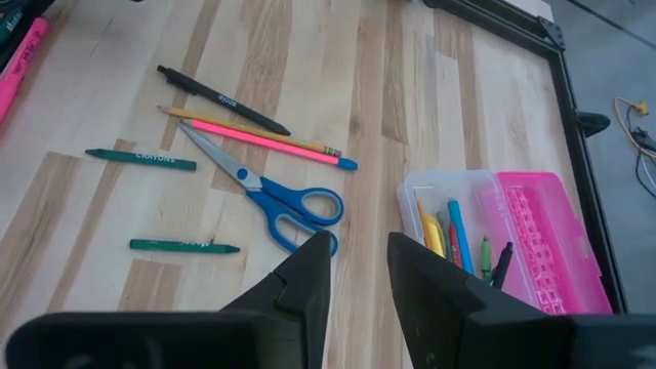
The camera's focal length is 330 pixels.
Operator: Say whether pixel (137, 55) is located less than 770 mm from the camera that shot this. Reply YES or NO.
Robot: YES
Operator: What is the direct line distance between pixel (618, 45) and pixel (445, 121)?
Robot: about 358.5 cm
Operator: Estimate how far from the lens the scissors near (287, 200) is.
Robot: about 32.6 cm
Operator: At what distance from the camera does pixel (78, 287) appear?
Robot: about 24.9 cm
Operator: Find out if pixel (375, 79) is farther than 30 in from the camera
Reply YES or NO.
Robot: NO
